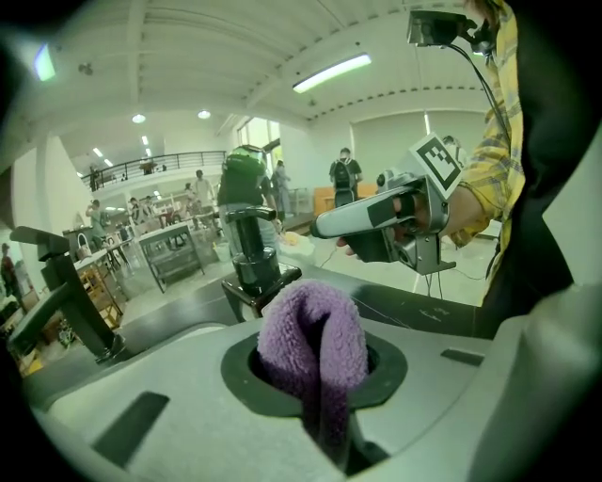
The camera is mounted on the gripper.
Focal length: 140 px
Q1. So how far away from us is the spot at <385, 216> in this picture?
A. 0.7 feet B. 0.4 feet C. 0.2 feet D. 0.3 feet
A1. B. 0.4 feet

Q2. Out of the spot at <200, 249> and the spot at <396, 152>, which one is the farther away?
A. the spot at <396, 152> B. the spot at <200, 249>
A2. A. the spot at <396, 152>

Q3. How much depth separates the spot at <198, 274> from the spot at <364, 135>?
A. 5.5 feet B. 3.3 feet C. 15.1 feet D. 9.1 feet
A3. B. 3.3 feet

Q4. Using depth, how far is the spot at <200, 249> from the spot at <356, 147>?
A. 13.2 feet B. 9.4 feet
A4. A. 13.2 feet

